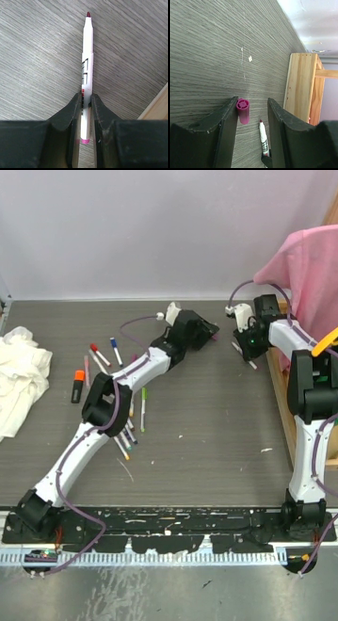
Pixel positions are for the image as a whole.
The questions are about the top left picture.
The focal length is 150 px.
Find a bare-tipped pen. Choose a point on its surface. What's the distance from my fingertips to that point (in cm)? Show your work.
Where the fingertips would meet: pixel (86, 96), depth ≈ 14.9 cm
Bare-tipped pen: pixel (87, 50), depth ≈ 12.9 cm
Ahead = object depth − fingertip depth = 12.9 − 14.9 = -2.0 cm
Right of the fingertips ≈ 0.1 cm
Down from the fingertips ≈ -4.2 cm
Distance = √(ahead² + right² + down²) = √((-2.0)² + 0.1² + (-4.2)²) = 4.7 cm
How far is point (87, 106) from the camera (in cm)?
14.1
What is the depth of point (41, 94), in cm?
14.8
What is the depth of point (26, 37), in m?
0.127
